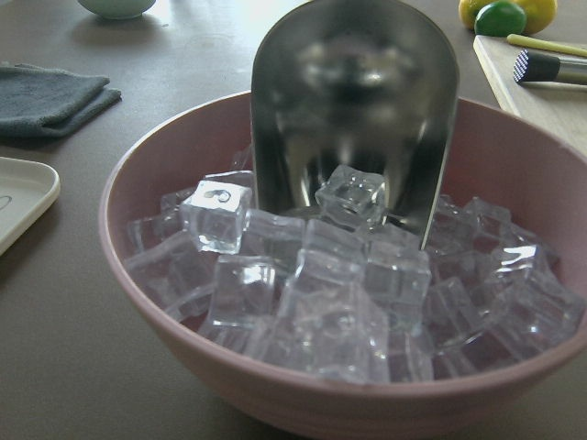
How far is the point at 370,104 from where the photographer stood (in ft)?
0.699

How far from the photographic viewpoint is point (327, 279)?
6.10 inches

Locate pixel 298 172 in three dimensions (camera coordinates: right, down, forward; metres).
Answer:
(0.002, -0.026, 0.222)

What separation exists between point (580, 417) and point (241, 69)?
0.445 m

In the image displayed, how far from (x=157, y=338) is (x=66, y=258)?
0.295ft

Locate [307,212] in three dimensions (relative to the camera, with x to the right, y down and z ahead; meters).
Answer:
(0.007, -0.005, 0.217)

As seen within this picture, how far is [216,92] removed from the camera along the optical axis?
1.473 ft

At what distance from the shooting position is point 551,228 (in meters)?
0.193

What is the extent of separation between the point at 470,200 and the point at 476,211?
0.055ft

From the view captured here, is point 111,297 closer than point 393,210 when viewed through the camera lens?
No

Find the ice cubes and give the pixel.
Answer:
[366, 285]

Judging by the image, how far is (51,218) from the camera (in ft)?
0.959

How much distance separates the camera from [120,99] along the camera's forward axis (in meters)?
0.430

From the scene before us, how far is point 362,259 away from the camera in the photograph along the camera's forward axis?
0.165 metres

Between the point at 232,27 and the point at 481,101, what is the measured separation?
0.358m

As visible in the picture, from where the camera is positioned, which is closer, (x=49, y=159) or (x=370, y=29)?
(x=370, y=29)

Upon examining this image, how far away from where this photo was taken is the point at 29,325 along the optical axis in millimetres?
228

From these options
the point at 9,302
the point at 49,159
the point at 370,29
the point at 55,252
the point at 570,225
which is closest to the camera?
the point at 570,225
